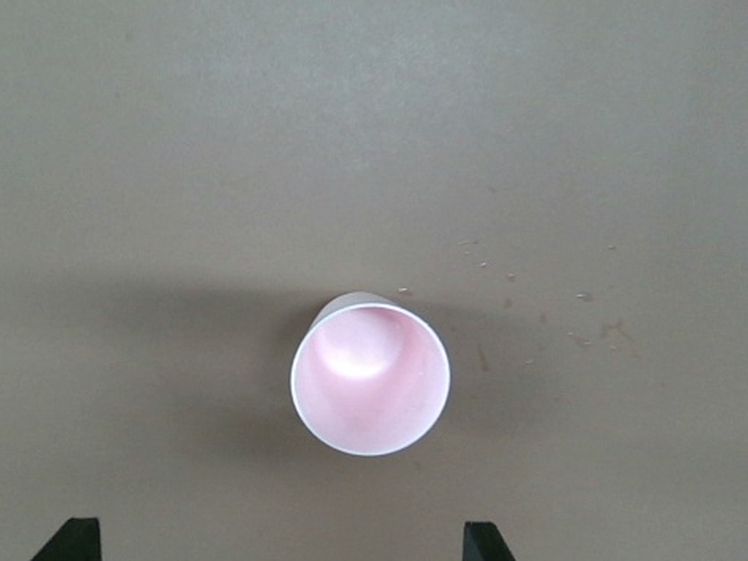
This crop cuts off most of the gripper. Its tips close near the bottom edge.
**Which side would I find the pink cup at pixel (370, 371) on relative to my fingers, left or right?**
right

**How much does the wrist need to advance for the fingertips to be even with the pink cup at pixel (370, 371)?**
approx. 210 mm

